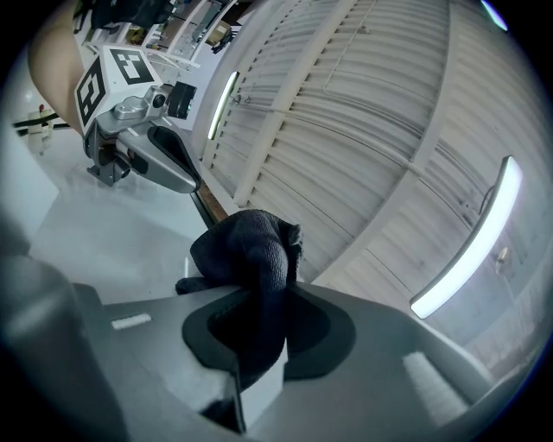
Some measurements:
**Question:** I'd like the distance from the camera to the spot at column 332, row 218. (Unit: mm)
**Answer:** 1140

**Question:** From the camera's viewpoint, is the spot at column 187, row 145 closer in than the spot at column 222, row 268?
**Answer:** no

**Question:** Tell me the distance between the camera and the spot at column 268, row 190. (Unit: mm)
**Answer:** 1573

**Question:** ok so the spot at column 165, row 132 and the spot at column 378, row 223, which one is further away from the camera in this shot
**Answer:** spot at column 378, row 223

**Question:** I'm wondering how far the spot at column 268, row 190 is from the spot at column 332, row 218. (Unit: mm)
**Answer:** 819

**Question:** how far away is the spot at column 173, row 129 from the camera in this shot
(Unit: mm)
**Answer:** 118

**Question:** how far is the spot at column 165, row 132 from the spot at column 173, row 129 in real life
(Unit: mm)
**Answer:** 13

